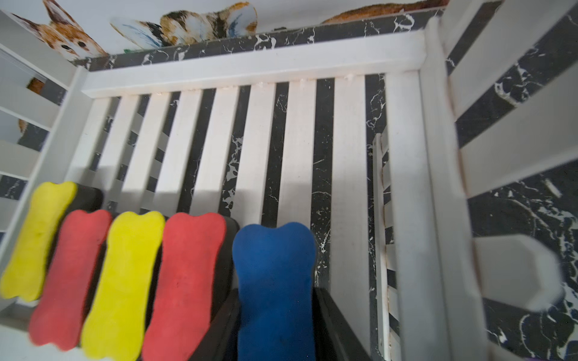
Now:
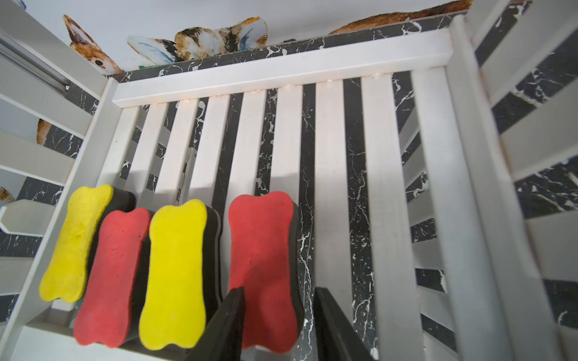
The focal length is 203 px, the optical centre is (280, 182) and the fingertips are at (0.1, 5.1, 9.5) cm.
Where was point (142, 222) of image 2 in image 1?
[102, 226]
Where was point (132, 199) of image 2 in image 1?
[98, 195]
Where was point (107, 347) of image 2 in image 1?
[59, 349]
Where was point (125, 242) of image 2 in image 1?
[83, 244]
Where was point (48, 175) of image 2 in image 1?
[10, 169]
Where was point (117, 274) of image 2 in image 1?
[73, 277]
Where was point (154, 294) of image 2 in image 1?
[101, 304]
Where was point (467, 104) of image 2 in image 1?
[434, 113]
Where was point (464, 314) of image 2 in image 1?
[411, 325]
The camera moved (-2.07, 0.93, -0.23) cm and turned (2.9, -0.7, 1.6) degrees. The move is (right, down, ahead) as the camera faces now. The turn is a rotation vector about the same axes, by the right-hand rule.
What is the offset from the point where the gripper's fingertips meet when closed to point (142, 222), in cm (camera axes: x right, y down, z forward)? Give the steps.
In image 1: (102, 226)
Lens distortion: small
Corrected for the turn = (102, 226) rotated by (-2.9, 0.7, -1.6) degrees = (106, 241)
Disparity in x = 106 - 142 = -36 px
Pixels from centre = 106 - 280 = -174 px
Depth = (focal length * move right - pixels from centre * move ahead) / disparity = (203 * (-2.07) - (-174) * (-0.23)) / (-36) = (-420.21 - 40.02) / (-36) = -460.23 / (-36) = 12.8 cm
Right of the camera ~ -8.7 cm
Down from the camera ~ 2.3 cm
From the fingertips = (right, down, depth) - fingertips = (-8.7, 2.3, 12.8) - (0.1, 5.1, 9.5) = (-8.8, -2.8, 3.3) cm
Between the fingers? no
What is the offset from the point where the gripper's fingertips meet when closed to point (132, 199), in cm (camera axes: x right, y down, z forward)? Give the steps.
In image 1: (98, 195)
Lens distortion: small
Corrected for the turn = (98, 195) rotated by (-2.9, 0.7, -1.6) degrees = (102, 210)
Disparity in x = 102 - 132 = -30 px
Pixels from centre = 102 - 280 = -178 px
Depth = (focal length * move right - pixels from centre * move ahead) / disparity = (203 * (-2.07) - (-178) * (-0.23)) / (-30) = (-420.21 - 40.94) / (-30) = -461.15 / (-30) = 15.4 cm
Right of the camera ~ -11.3 cm
Down from the camera ~ 1.1 cm
From the fingertips = (right, down, depth) - fingertips = (-11.3, 1.1, 15.4) - (0.1, 5.1, 9.5) = (-11.4, -4.0, 5.9) cm
Between the fingers? no
